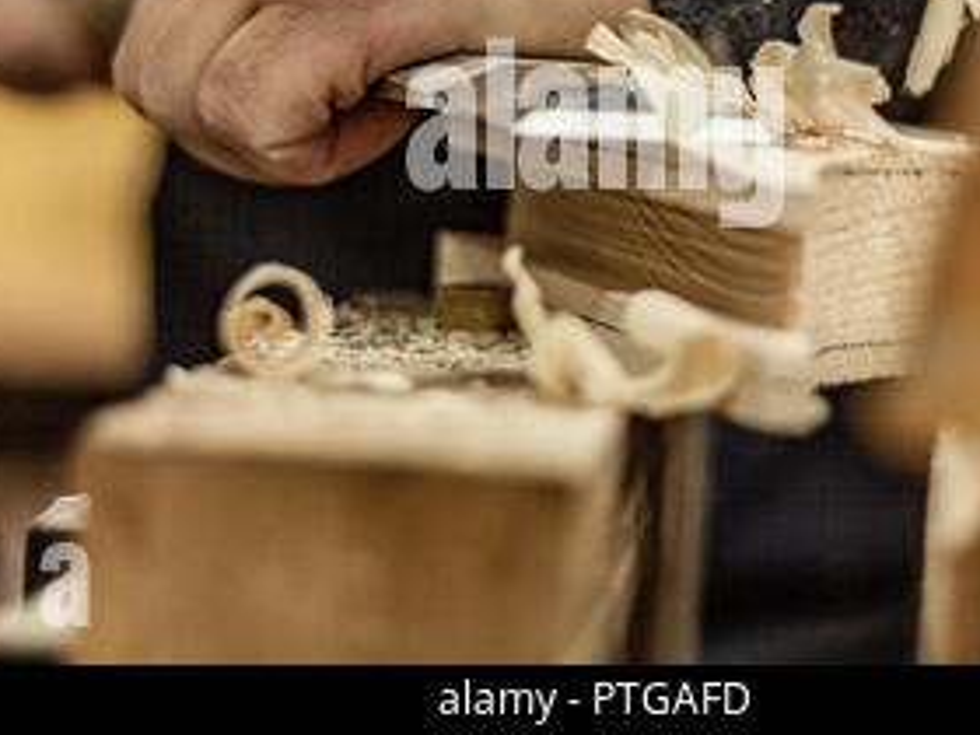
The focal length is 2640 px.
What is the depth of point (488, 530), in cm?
46.9
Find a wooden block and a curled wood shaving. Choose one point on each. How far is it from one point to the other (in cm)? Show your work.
Wooden block: at (362, 523), depth ~ 47.0 cm
Curled wood shaving: at (677, 355), depth ~ 51.7 cm
Offset across the image ~ 6.3 cm
Depth offset = 51.7 - 47.0 = 4.7 cm
Straight-line distance = sqrt(offset across the image**2 + depth offset**2) = sqrt(6.3**2 + 4.7**2) = 7.9 cm
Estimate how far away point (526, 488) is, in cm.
46.7
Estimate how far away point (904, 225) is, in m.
0.567
